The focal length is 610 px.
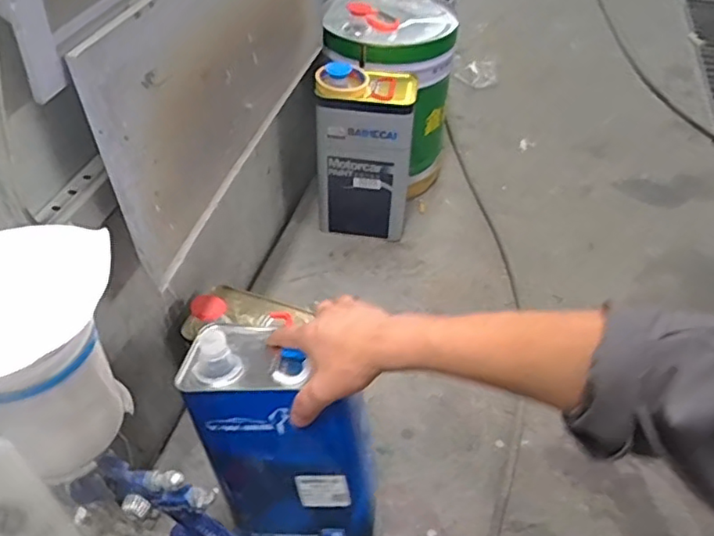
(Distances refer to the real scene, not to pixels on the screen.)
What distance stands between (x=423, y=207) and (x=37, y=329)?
1.038 m

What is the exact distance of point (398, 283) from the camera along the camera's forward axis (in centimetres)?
117.1

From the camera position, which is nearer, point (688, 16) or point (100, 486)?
point (100, 486)

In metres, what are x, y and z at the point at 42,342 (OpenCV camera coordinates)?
(-0.180, 0.043, 0.345)

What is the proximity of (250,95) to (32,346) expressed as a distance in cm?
55.7

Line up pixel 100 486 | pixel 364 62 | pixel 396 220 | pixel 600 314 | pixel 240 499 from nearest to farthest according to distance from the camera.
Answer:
pixel 600 314 < pixel 100 486 < pixel 240 499 < pixel 364 62 < pixel 396 220

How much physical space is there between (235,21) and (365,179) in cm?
43.3

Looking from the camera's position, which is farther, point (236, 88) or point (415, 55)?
point (415, 55)

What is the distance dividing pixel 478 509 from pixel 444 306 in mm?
418

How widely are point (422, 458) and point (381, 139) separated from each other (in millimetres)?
543

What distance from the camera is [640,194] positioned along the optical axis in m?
1.355

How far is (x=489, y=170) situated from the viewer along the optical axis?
1439 millimetres

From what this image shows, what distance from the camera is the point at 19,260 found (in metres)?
0.368

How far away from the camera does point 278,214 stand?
4.042 feet

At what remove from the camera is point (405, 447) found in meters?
0.878

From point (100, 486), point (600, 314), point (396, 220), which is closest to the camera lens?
point (600, 314)

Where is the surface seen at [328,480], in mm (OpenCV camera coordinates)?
(-30, 224, 631)

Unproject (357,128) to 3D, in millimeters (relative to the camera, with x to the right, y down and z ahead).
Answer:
(1, -242, 1067)

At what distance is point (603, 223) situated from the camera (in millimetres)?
1269

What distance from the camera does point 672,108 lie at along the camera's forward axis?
1652 mm

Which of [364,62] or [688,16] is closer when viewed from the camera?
[364,62]

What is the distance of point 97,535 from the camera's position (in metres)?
0.589

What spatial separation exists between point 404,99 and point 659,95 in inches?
41.50
